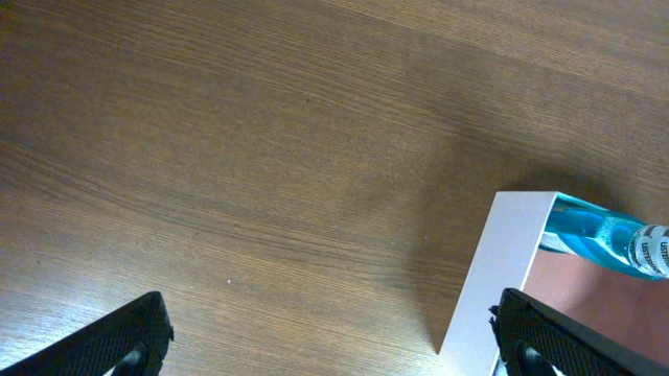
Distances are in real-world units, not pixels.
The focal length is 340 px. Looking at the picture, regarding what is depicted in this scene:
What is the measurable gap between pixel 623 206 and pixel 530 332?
0.403 m

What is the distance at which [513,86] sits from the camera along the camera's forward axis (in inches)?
14.61

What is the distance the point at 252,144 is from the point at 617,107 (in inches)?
15.99

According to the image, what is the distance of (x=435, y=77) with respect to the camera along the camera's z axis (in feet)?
1.204

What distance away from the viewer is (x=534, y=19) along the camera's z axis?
1.230 ft

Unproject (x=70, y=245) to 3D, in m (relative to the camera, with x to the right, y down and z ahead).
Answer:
(-0.273, 0.059, 0.346)

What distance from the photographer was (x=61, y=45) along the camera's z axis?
0.351 metres

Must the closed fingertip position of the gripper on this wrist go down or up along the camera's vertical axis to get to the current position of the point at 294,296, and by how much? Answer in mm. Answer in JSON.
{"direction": "down", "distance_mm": 79}

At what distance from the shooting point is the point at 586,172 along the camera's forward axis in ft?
1.223

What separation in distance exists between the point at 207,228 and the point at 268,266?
0.075 m

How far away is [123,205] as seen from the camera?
0.349m

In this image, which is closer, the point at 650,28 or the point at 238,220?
the point at 238,220

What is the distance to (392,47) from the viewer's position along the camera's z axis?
366 mm

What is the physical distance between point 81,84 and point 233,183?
190 mm

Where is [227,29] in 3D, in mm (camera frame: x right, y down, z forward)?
(-115, -169, 359)

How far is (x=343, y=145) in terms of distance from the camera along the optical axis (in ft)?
1.183

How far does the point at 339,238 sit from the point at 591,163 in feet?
0.958

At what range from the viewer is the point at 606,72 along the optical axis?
0.377m

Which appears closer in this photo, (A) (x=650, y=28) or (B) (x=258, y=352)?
(B) (x=258, y=352)

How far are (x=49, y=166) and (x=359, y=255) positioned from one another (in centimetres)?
33.4

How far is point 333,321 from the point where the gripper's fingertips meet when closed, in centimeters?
28.3

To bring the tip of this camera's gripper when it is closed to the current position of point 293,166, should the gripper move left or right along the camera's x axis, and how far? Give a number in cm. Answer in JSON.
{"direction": "left", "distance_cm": 4.3}

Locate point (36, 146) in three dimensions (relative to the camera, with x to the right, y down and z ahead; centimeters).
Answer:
(-30.9, -4.3, 34.7)

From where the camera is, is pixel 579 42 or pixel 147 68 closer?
pixel 147 68

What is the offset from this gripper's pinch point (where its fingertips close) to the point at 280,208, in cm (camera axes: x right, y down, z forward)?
(-5.6, -1.3, 26.1)
